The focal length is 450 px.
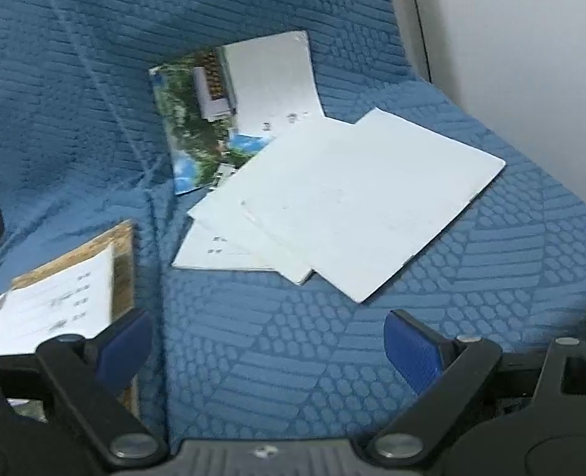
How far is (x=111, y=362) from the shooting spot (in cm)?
9.5

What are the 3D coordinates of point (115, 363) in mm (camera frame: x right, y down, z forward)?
(-42, 30, 98)

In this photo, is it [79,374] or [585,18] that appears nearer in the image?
[79,374]

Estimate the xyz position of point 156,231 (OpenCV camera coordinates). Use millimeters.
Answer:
(-136, -6, 438)

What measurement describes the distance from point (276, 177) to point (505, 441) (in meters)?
0.40

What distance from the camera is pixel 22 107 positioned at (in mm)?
419

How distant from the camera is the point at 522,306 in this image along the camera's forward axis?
0.27 meters

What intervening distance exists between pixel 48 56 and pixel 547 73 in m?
0.51

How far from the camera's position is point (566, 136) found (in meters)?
0.39

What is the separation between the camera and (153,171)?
0.49m

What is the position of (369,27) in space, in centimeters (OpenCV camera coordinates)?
(9.0, -23.9, 47.0)

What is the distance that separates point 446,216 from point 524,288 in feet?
0.30

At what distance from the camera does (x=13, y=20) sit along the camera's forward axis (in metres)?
0.36

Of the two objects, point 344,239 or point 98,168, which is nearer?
point 344,239

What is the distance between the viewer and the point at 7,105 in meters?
0.41

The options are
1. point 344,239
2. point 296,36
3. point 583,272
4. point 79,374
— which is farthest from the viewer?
point 296,36

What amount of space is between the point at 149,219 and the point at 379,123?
0.26 meters

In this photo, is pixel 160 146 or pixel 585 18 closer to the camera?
pixel 585 18

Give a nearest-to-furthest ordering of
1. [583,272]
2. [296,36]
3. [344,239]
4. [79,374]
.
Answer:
1. [79,374]
2. [583,272]
3. [344,239]
4. [296,36]

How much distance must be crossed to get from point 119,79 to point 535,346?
45.0 centimetres

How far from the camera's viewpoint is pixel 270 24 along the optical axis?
1.494 ft

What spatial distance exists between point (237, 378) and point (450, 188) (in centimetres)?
23.0

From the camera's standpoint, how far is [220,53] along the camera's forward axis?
18.21 inches
